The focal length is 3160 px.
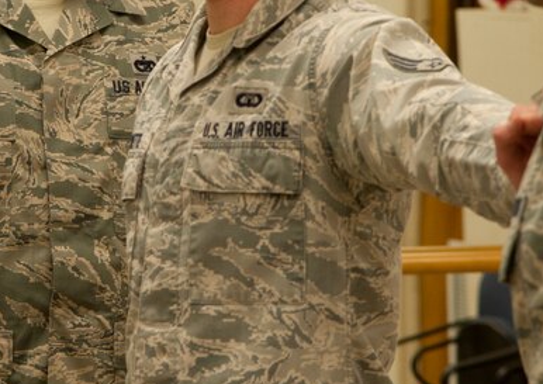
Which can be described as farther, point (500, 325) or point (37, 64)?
point (500, 325)

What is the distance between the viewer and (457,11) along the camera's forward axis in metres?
8.48

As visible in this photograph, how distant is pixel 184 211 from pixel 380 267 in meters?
0.31

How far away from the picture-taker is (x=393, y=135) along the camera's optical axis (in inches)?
160

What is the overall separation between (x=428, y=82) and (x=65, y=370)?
1.83m

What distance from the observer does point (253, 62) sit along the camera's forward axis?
467 centimetres

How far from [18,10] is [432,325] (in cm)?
367

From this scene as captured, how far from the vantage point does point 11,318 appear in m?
5.72

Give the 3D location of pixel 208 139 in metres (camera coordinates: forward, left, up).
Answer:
(4.62, 0.09, 0.08)

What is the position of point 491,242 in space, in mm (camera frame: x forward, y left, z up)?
(8440, -588, -135)

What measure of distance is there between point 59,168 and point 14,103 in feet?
0.47

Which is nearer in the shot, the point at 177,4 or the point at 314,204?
the point at 314,204

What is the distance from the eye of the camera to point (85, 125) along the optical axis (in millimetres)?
5804

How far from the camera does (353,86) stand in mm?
4325

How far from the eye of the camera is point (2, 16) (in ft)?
19.0

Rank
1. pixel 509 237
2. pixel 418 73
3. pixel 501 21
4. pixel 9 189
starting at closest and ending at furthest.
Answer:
pixel 509 237
pixel 418 73
pixel 9 189
pixel 501 21

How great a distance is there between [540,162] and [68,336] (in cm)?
243

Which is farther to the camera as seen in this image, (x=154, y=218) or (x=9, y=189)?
(x=9, y=189)

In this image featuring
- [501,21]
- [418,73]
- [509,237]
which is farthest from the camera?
[501,21]

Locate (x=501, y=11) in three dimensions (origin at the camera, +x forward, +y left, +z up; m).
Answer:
(8.42, -0.61, 0.48)

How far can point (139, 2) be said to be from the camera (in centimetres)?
606

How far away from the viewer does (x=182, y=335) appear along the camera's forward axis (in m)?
4.57

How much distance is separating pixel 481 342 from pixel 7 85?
3370 millimetres
